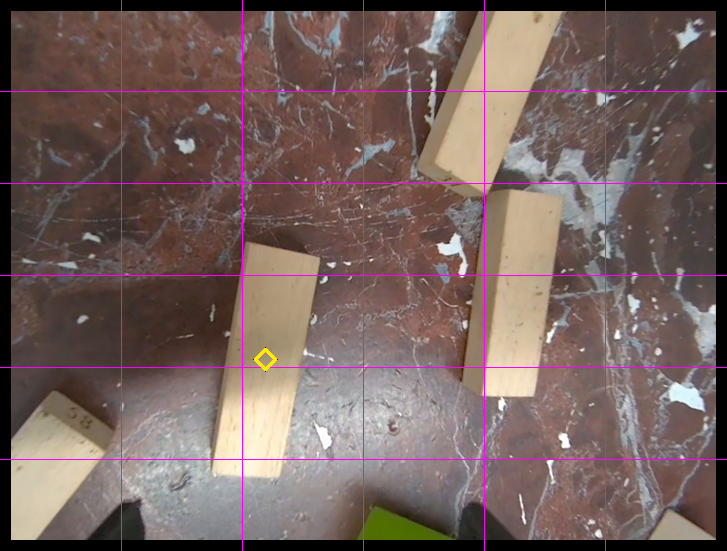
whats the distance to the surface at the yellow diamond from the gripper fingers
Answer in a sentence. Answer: From the end effector fingertips to the surface at the yellow diamond it is 6.0 cm.
